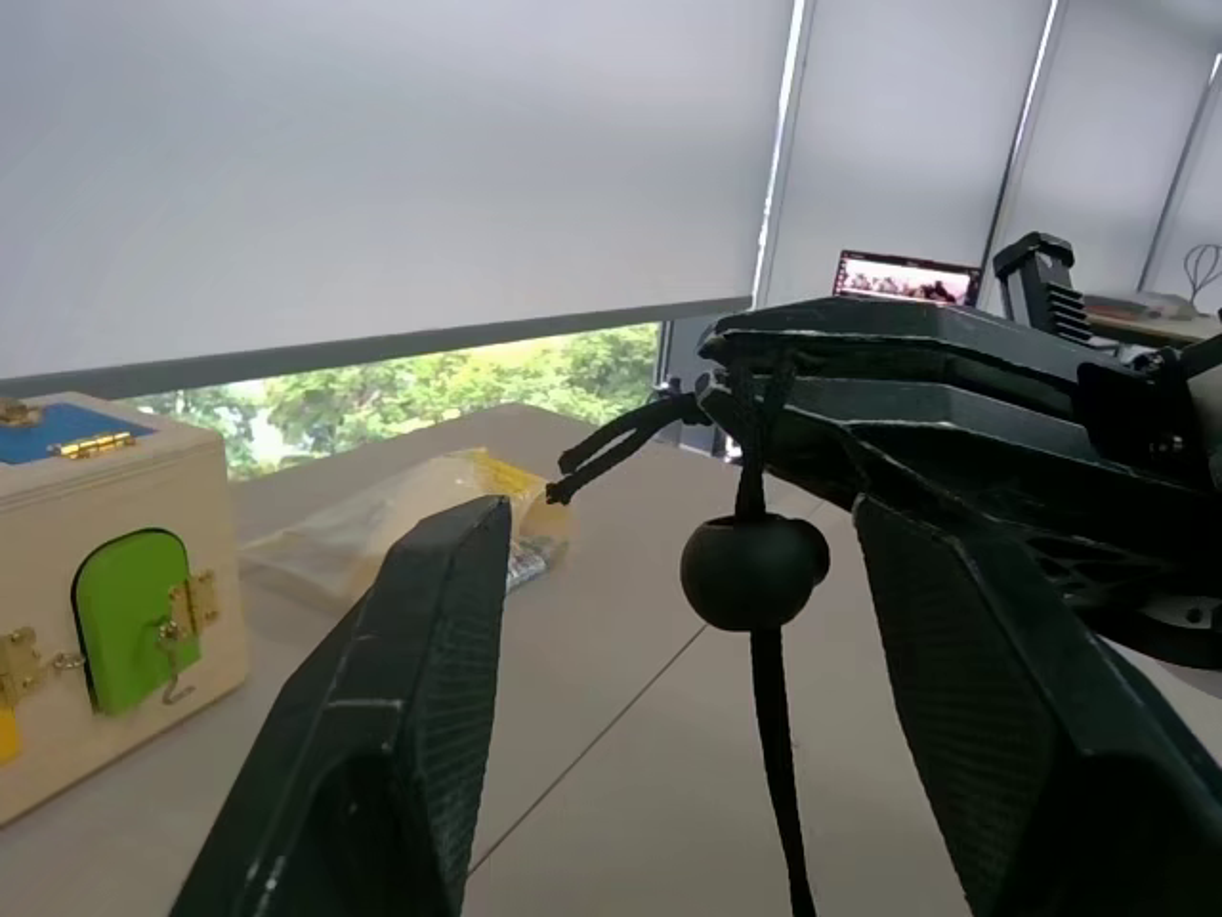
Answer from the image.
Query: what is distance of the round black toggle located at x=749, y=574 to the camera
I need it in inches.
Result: It's roughly 4.0 in from the lens.
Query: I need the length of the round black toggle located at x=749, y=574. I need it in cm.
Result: 2.2 cm, roughly.
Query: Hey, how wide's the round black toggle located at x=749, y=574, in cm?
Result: I'd say 1.5 cm.
